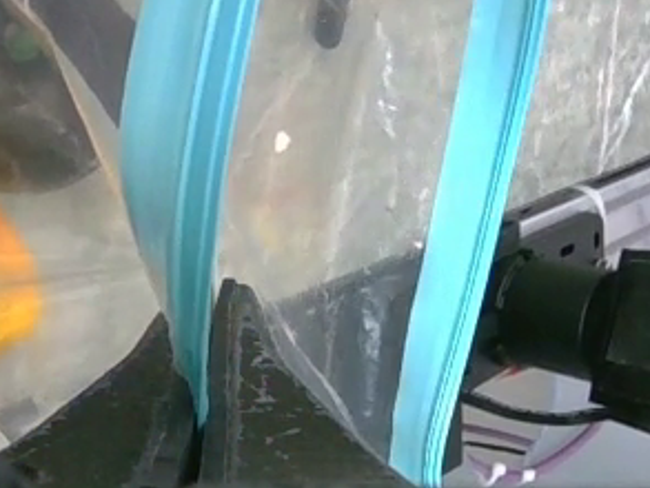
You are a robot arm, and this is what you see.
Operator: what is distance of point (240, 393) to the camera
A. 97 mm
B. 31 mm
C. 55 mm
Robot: A
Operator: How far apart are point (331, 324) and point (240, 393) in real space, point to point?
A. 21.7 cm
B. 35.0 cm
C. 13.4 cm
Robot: B
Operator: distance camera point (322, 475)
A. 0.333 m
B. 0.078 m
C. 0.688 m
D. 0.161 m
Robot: B
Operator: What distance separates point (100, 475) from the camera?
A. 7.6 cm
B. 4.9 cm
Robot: A
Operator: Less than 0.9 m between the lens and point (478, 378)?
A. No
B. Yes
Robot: B
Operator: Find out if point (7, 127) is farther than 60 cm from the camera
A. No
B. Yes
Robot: A
